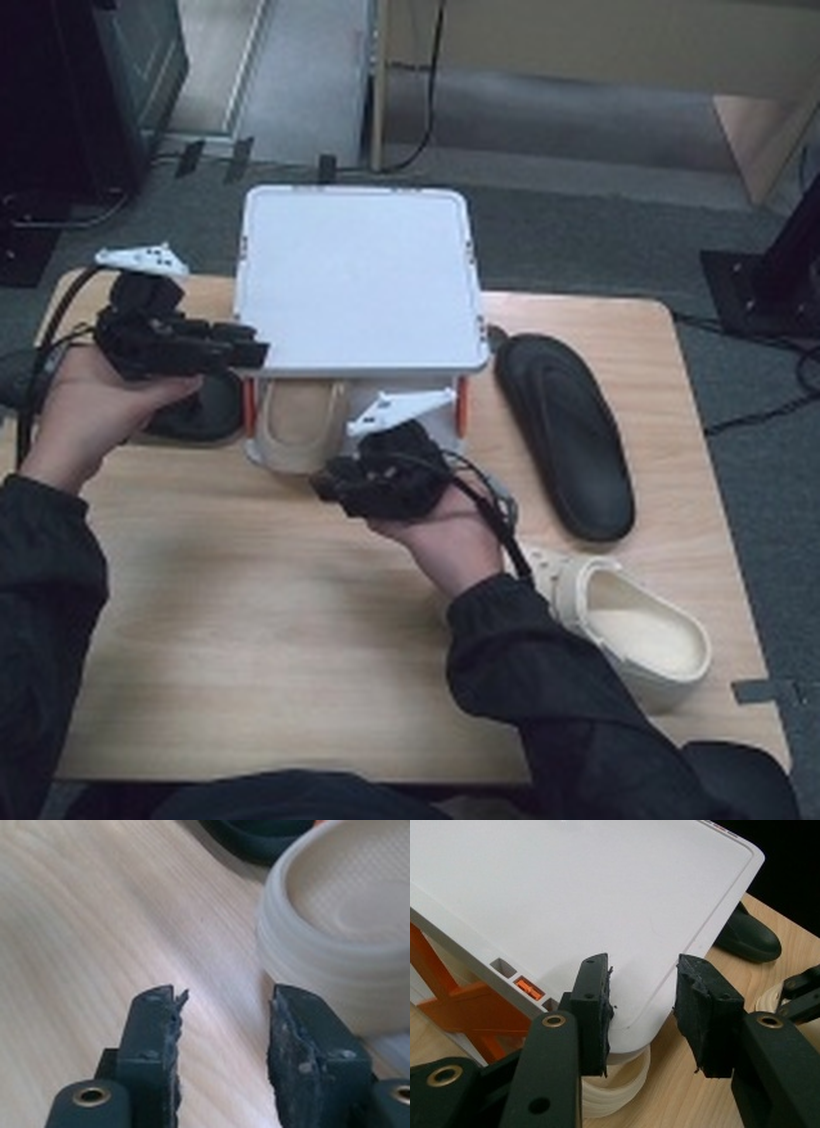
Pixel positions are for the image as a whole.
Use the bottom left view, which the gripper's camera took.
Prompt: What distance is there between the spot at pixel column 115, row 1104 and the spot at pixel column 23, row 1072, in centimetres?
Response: Roughly 16.4 cm.

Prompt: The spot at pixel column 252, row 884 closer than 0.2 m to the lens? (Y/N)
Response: N

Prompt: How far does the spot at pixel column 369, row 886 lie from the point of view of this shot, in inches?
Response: Maybe 7.8 in.

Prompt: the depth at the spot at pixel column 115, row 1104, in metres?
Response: Estimated at 0.069 m.

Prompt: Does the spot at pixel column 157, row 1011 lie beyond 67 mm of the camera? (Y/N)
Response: Y

